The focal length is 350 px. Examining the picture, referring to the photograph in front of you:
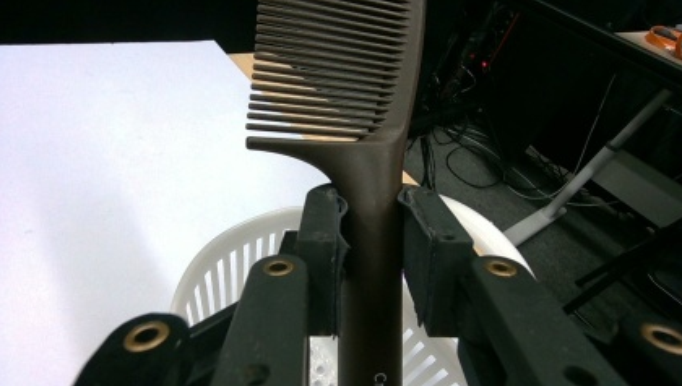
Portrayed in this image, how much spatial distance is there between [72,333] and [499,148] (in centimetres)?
164.7

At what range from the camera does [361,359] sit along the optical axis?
81 mm

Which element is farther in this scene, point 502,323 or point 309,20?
point 309,20

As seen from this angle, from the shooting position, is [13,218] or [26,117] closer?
[13,218]

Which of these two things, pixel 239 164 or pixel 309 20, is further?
pixel 239 164

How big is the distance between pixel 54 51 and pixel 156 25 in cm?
23.4

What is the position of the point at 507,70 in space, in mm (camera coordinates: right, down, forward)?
(746, -549, 1574)

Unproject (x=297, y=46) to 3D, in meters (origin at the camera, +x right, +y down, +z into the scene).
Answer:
(-0.011, -0.038, 0.091)

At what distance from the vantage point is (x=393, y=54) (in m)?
0.091

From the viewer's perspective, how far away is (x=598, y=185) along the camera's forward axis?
4.228 ft

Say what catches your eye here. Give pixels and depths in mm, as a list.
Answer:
- dark brown plastic comb [354, 88]: 91 mm

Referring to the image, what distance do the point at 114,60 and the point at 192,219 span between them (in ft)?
0.785

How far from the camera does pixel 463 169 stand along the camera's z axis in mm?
1556

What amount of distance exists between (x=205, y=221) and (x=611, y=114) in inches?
61.45

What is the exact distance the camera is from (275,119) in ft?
0.308

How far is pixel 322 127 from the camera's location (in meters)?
0.094

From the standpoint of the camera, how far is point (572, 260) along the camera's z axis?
130.8 centimetres

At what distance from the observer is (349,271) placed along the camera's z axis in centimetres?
8.8
